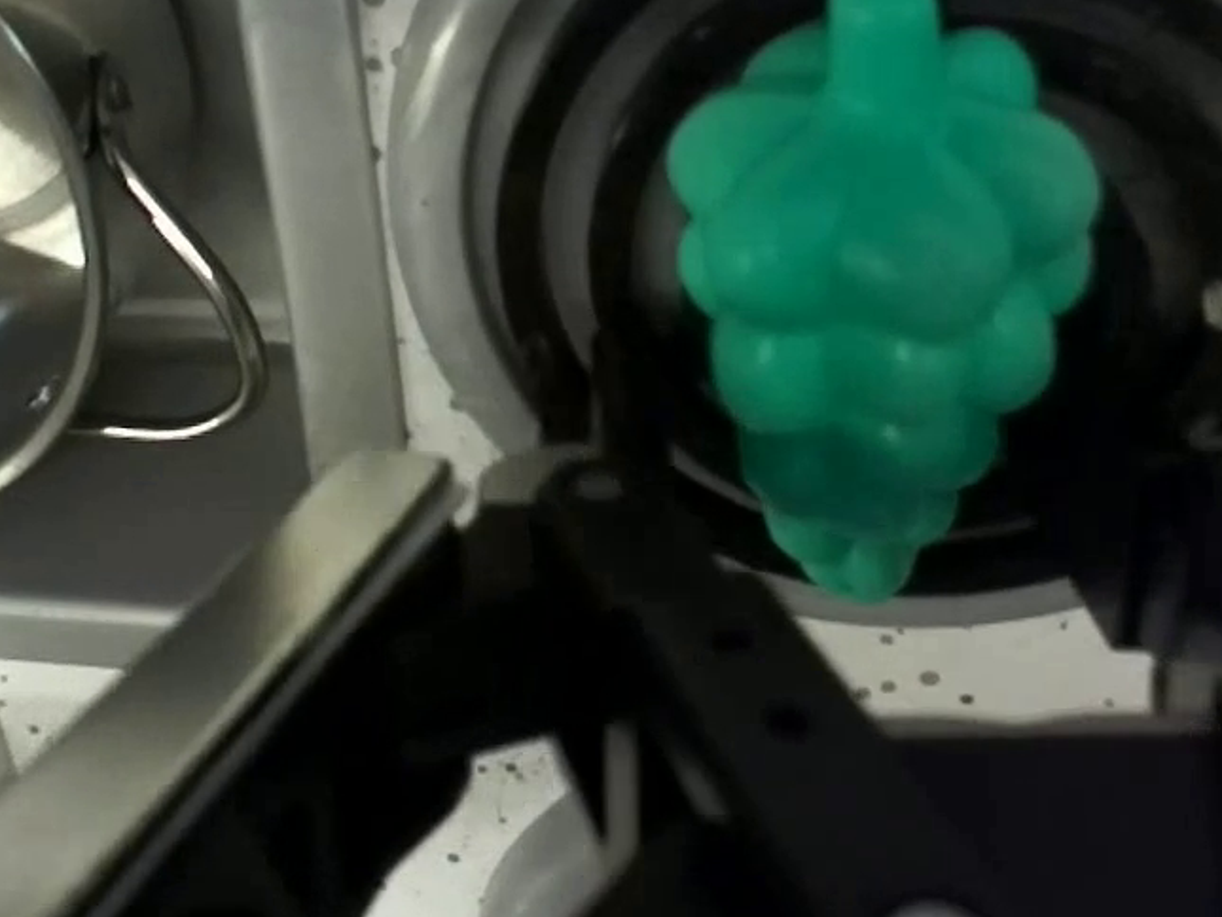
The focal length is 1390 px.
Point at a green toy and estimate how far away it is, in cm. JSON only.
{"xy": [887, 190], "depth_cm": 12.8}
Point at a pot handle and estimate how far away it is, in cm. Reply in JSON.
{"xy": [230, 317], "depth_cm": 21.7}
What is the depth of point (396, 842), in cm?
11.3
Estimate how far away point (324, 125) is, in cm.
18.9
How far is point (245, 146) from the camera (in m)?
0.227
